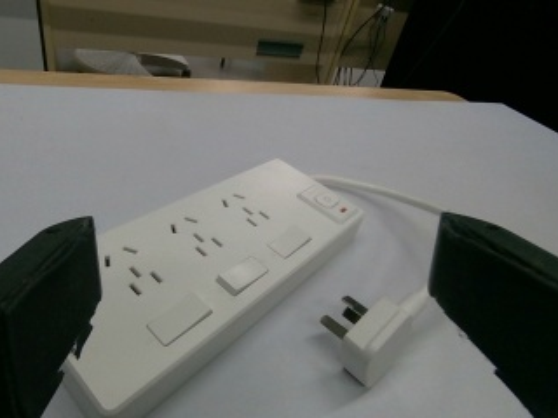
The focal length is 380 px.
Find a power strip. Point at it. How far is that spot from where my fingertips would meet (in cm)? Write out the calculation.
Where the fingertips would meet: pixel (257, 234), depth ~ 11.4 cm
Power strip: pixel (204, 262), depth ~ 20.7 cm
Ahead = object depth - fingertip depth = 20.7 - 11.4 = 9.3 cm
Right of the fingertips ~ -2.1 cm
Down from the fingertips ~ 2.1 cm
Total distance = sqrt(ahead**2 + right**2 + down**2) = sqrt(9.3**2 + (-2.1)**2 + 2.1**2) = 9.8 cm
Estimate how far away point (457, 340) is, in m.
0.227
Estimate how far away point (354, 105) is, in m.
0.509
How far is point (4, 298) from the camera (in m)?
0.060
